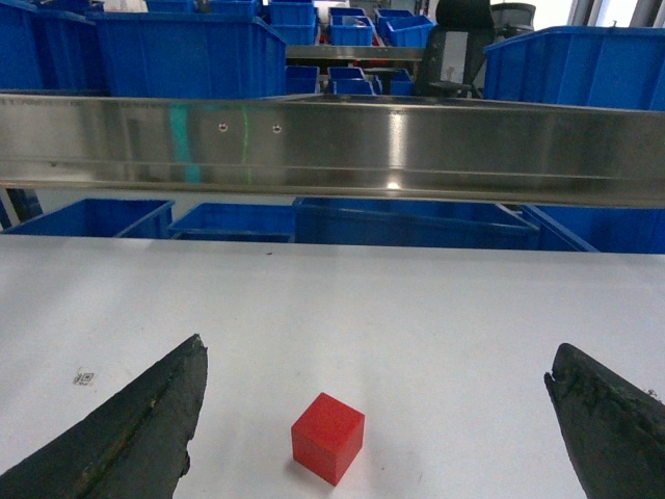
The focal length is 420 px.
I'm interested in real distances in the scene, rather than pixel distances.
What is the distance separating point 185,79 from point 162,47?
0.072m

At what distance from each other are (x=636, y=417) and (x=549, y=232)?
824mm

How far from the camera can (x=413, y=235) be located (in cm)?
81.1

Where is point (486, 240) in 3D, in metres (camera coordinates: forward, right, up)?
(0.821, 0.290, 0.035)

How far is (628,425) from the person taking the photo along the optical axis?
2.92 inches

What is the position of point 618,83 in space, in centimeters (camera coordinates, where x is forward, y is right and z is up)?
(83.5, 56.4, 35.4)

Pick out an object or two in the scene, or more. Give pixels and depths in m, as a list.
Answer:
- magnetic block (327, 439): 0.253 m
- white counter (435, 312): 0.420 m

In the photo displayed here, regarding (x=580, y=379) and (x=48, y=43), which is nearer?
(x=580, y=379)

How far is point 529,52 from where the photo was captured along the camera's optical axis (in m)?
0.953

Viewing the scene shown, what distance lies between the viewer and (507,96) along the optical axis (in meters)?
1.074

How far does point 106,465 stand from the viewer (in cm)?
6.3

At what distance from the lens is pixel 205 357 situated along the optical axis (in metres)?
0.103

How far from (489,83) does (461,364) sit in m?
1.072

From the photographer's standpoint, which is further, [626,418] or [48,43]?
[48,43]

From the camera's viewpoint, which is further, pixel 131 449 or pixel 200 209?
pixel 200 209

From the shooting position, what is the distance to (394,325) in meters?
0.400

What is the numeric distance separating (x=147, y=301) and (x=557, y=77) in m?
0.887

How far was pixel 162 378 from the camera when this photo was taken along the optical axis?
0.263 ft
